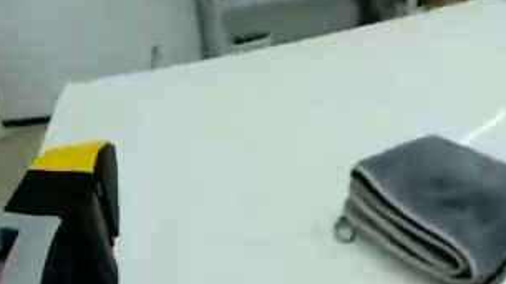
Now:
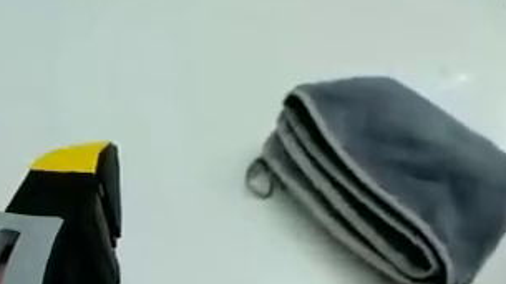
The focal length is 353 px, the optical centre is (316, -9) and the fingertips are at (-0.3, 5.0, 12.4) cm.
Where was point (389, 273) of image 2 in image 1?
[438, 275]
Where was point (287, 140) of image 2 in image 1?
[358, 200]
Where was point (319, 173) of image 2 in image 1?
[382, 218]
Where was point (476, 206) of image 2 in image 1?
[497, 217]
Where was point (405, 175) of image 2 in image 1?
[439, 207]
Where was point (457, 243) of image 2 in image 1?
[480, 247]
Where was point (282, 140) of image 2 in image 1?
[355, 201]
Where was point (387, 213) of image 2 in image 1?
[429, 236]
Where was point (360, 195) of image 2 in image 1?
[410, 227]
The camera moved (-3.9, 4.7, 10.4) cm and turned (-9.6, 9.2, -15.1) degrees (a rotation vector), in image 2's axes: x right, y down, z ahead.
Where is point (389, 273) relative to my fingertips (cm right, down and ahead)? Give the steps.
Match in image 1: (438, 275)
Lens distortion: significant, but it mostly cancels in the depth
With the camera's turn undone = (438, 275) rotated by (9.6, -9.2, 15.1) degrees = (308, 195)
Disparity in x = 308 − 389 = -81 px
Pixels from centre = 308 − 316 = -8 px
Depth = (focal length × move right − pixels from centre × move ahead) ÷ disparity = (353 × (-3.9) − (-8) × 10.4) ÷ (-81) = (-1376.7 − (-83.2)) ÷ (-81) = -1293.5 ÷ (-81) = 16.0 cm
Right of the camera ≈ 4.4 cm
Down from the camera ≈ 17.1 cm
From the fingertips = (right, down, depth) − fingertips = (4.4, 17.1, 16.0) − (-0.3, 5.0, 12.4) = (4.7, 12.1, 3.6) cm
Between the fingers? no
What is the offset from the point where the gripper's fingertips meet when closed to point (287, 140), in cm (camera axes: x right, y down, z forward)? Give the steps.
Match in image 1: (358, 200)
Lens distortion: significant, but it mostly cancels in the depth
With the camera's turn undone = (358, 200) rotated by (9.6, -9.2, 15.1) degrees = (256, 124)
Disparity in x = 256 − 287 = -31 px
Pixels from centre = 256 − 316 = -60 px
Depth = (focal length × move right − pixels from centre × move ahead) ÷ disparity = (353 × (-3.9) − (-60) × 10.4) ÷ (-31) = (-1376.7 − (-624)) ÷ (-31) = -752.7 ÷ (-31) = 24.3 cm
Right of the camera ≈ -2.1 cm
Down from the camera ≈ 11.0 cm
From the fingertips = (right, down, depth) − fingertips = (-2.1, 11.0, 24.3) − (-0.3, 5.0, 12.4) = (-1.8, 6.0, 11.9) cm
Between the fingers? no
